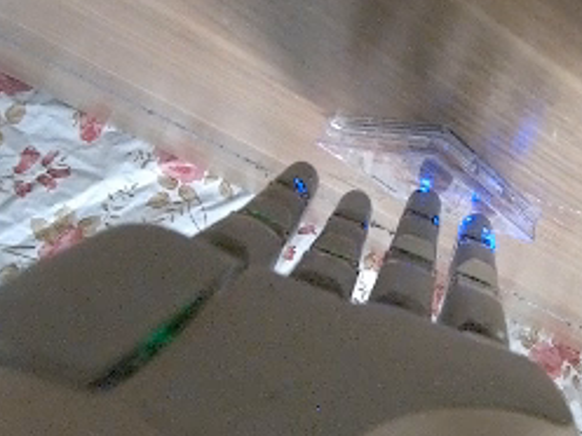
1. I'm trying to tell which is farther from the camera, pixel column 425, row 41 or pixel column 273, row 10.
Pixel column 273, row 10
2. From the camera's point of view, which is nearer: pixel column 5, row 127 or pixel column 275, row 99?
Pixel column 275, row 99
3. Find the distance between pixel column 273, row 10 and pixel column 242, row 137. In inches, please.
8.6 inches
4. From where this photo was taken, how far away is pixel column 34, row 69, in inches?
21.9 inches
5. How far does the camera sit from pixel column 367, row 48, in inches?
5.8 inches
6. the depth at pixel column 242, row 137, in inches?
14.7 inches
